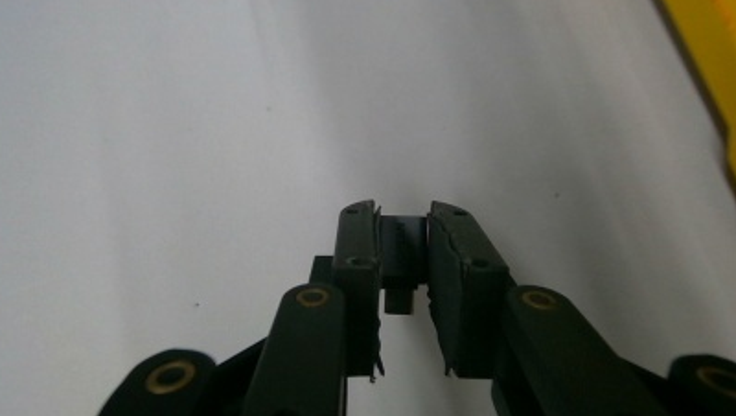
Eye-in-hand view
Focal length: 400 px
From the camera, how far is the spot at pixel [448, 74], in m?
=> ~0.144 m
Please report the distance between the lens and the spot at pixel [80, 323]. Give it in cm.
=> ~13.9 cm
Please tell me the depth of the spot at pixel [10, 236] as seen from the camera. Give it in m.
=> ~0.147 m
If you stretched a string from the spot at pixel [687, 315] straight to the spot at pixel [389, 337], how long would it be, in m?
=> ~0.092 m
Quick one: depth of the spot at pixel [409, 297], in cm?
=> ~9.3 cm
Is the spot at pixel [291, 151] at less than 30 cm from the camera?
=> Yes
